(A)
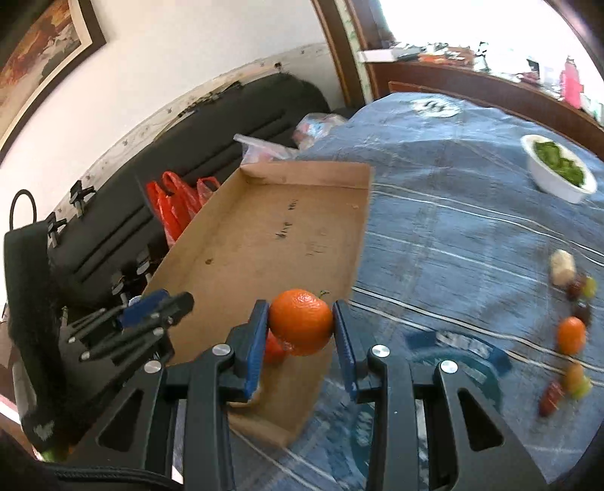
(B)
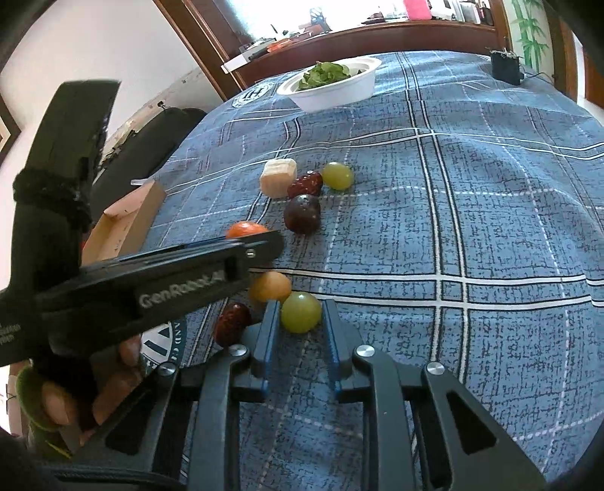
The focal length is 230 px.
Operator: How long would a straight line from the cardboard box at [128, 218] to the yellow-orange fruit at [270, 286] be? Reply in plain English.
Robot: Measured in 3D, the distance from the cardboard box at [128, 218] to the yellow-orange fruit at [270, 286] is 403 mm.
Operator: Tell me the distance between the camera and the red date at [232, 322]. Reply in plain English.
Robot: The camera sees the red date at [232, 322] at a depth of 132 mm.
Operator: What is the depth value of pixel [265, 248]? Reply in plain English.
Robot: Pixel [265, 248] appears at a camera distance of 135 mm.
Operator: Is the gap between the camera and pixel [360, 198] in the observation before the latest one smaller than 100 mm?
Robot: Nope
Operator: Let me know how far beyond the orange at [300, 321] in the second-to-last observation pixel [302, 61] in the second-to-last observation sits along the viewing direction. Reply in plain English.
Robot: The additional distance from the camera to pixel [302, 61] in the second-to-last observation, beyond the orange at [300, 321] in the second-to-last observation, is 990 mm.
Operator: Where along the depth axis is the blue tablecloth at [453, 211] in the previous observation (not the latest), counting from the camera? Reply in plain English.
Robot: The picture puts the blue tablecloth at [453, 211] in the previous observation (not the latest) at a depth of 223 mm.
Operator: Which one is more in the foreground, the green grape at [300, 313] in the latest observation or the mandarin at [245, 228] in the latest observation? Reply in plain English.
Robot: Looking at the green grape at [300, 313] in the latest observation and the mandarin at [245, 228] in the latest observation, the camera sits closer to the green grape.
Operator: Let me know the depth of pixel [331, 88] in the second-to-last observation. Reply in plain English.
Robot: Along the camera's viewing axis, pixel [331, 88] in the second-to-last observation is 1232 mm out.
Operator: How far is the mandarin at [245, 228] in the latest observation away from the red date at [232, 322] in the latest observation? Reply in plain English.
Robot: The mandarin at [245, 228] in the latest observation and the red date at [232, 322] in the latest observation sit about 60 mm from each other.
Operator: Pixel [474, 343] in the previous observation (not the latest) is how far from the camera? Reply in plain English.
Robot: Pixel [474, 343] in the previous observation (not the latest) sits 134 mm from the camera.
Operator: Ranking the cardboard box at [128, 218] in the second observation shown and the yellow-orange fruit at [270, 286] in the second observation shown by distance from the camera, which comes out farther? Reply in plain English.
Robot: Of the pair the cardboard box at [128, 218] in the second observation shown and the yellow-orange fruit at [270, 286] in the second observation shown, the one farther out is the cardboard box.
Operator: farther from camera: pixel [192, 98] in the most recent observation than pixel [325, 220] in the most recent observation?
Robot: Yep
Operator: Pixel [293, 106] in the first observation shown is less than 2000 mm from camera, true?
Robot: Yep
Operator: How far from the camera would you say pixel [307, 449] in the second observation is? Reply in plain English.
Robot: The camera sees pixel [307, 449] in the second observation at a depth of 84 mm.
